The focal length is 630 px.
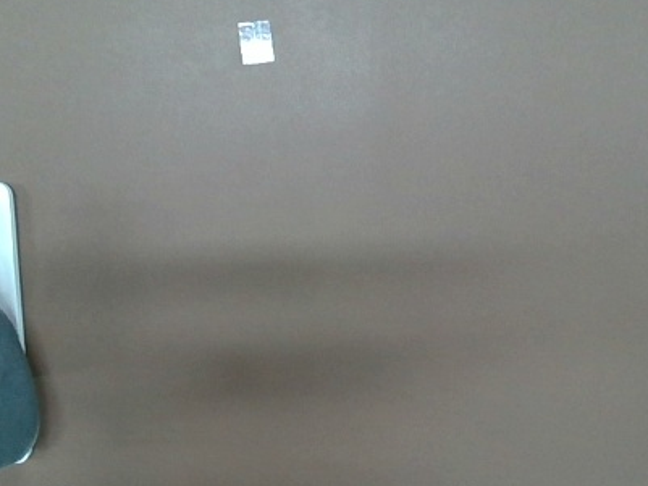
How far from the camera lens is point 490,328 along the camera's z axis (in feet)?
1.746

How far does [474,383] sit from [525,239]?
13.0 cm

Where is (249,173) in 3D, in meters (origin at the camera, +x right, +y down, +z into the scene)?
(-0.060, -0.055, 0.502)

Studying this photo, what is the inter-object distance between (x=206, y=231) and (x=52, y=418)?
0.696ft

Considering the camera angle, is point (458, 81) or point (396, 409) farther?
point (396, 409)

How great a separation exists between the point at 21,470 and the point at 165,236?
0.247 m

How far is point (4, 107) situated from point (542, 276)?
45.5 cm

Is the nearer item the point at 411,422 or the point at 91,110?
the point at 91,110

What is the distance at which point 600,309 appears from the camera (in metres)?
0.535

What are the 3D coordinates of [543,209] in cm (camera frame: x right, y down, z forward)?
(17.9, -2.7, 51.9)

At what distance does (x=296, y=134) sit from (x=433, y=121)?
0.109 meters

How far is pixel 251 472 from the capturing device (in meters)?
0.541

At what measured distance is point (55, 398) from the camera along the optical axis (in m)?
0.521

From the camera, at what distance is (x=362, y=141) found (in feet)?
1.651

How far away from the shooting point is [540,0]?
49.4 centimetres

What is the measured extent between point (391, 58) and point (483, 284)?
198 millimetres

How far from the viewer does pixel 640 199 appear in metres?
0.522

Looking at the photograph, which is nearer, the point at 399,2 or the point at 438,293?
the point at 399,2

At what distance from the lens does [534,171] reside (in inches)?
20.24

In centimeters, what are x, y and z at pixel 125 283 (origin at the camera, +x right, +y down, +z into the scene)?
(-16.4, 3.3, 51.0)

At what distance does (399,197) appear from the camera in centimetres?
51.2
